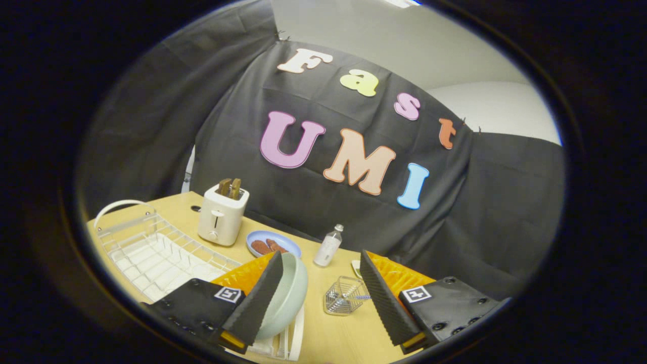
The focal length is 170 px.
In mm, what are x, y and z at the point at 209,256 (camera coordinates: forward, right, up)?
(343, -331, -221)

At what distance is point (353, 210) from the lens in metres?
0.890

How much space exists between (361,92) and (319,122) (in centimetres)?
37.9

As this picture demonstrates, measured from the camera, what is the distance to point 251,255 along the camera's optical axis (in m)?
0.467

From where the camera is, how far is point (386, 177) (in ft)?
2.971

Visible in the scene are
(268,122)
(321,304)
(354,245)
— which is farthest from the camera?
(354,245)

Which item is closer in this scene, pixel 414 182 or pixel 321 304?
pixel 321 304

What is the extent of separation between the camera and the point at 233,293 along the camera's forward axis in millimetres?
60

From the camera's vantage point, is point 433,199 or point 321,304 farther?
point 433,199

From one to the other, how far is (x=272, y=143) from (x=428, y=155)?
3.243 feet

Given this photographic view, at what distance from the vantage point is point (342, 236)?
894mm

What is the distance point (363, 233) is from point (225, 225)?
2.391 ft

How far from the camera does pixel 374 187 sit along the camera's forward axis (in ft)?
2.940

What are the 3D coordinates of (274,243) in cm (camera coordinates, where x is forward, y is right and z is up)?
(56.4, -19.2, -23.6)

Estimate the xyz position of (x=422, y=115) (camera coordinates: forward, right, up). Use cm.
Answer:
(93.3, 69.1, 60.7)

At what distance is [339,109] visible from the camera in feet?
2.772

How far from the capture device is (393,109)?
0.891 m

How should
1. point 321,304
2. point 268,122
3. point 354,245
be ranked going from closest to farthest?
1. point 321,304
2. point 268,122
3. point 354,245

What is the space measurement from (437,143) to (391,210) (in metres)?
0.673

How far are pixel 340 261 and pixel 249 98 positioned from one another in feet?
3.594

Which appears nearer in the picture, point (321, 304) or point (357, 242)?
point (321, 304)

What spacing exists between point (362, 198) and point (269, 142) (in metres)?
0.610

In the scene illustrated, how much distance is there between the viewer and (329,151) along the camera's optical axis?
0.853 m
